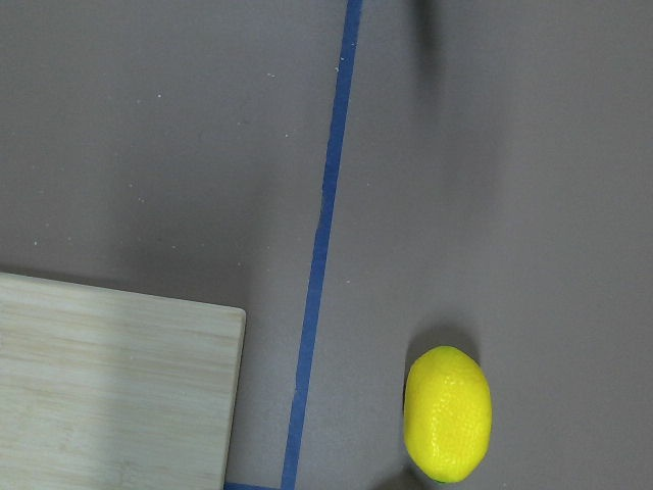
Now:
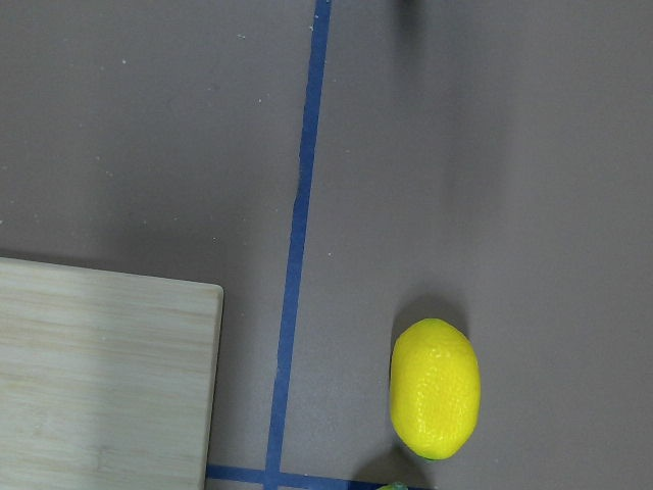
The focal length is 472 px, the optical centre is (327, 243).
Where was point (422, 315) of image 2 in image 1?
[437, 343]
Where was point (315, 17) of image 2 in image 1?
[341, 59]
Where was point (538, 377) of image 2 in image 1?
[545, 404]
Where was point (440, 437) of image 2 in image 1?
[453, 461]
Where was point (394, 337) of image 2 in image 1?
[408, 362]
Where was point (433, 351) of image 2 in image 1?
[447, 378]
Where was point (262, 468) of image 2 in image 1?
[278, 486]
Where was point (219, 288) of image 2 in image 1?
[243, 312]
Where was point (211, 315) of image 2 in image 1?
[235, 338]
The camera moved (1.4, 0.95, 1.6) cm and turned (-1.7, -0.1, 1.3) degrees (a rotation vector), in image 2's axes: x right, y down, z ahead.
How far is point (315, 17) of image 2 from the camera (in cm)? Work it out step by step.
Match in image 1: (341, 59)
Lens distortion: small
With the camera's turn undone = (341, 59) rotated by (1.7, 0.1, -1.3) degrees = (338, 42)
Parallax in y = 42 - 17 = 25 px
Pixels from centre = 42 - 243 = -201 px
Depth = (focal length * move down - pixels from centre * move ahead) / parallax = (472 * 0.95 - (-201) * 1.6) / 25 = (448.4 - (-321.6)) / 25 = 770 / 25 = 30.8 cm
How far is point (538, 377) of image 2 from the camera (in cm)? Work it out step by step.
Match in image 1: (545, 404)
Lens distortion: small
With the camera's turn undone = (545, 404) rotated by (1.7, 0.1, -1.3) degrees = (547, 384)
Parallax in x = 547 - 538 = 9 px, too small to triangulate
Depth ≈ 31.2 cm
